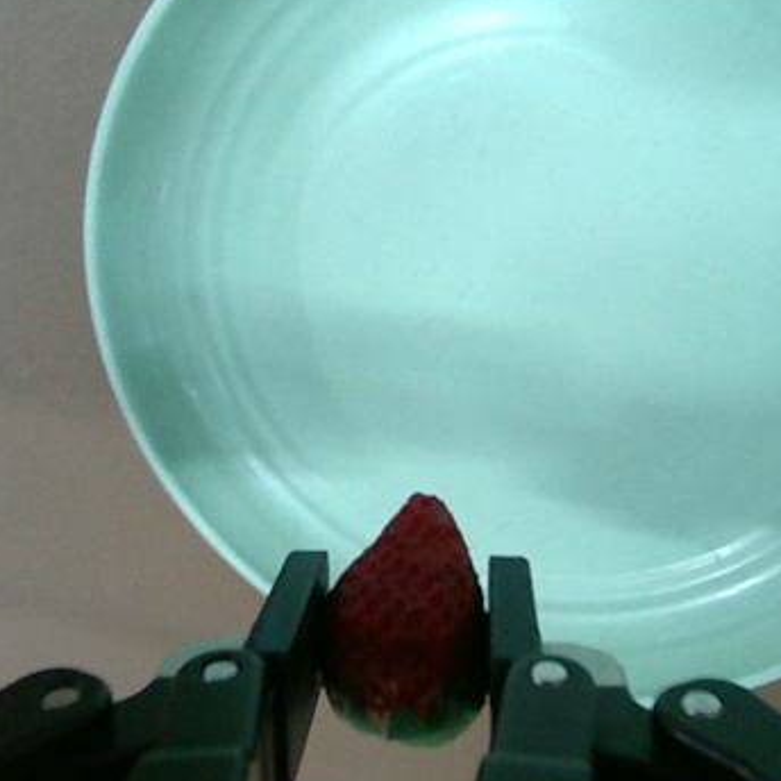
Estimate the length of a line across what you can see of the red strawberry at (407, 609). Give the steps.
True size ≈ 4.0 cm
Edge pixels: (399, 739), (415, 495)
Size in pixels = √((415 − 399)² + (739 − 495)²) = 245 px
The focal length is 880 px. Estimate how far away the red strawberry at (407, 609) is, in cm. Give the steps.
Distance = focal length × true size / size in pixels = 880 × 4.0 / 245 = 14.4 cm
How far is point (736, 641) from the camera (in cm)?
20.4
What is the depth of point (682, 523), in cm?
20.9
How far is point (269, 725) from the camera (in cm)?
11.4
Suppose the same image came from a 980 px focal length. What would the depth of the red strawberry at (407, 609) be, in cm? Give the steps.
Distance = focal length × true size / size in pixels = 980 × 4.0 / 245 = 16.0 cm
